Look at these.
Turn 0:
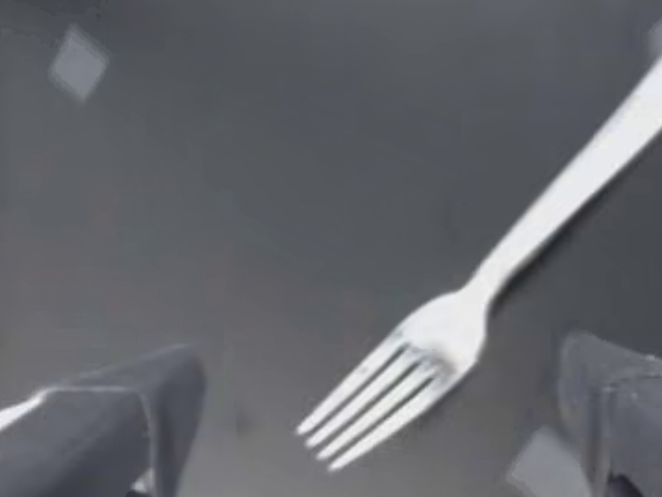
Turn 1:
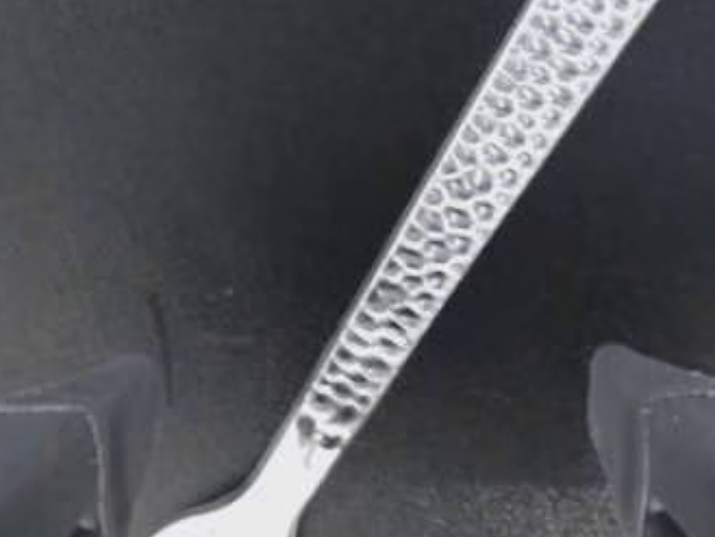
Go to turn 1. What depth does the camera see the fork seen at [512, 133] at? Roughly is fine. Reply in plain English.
Somewhere near 7 inches.

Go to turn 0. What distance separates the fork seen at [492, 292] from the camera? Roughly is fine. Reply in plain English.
That's 14 inches.

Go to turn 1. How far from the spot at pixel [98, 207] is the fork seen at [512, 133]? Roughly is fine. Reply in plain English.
Roughly 2 inches in a straight line.

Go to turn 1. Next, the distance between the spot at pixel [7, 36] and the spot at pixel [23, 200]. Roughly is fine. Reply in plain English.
Straight line: 1 inch.

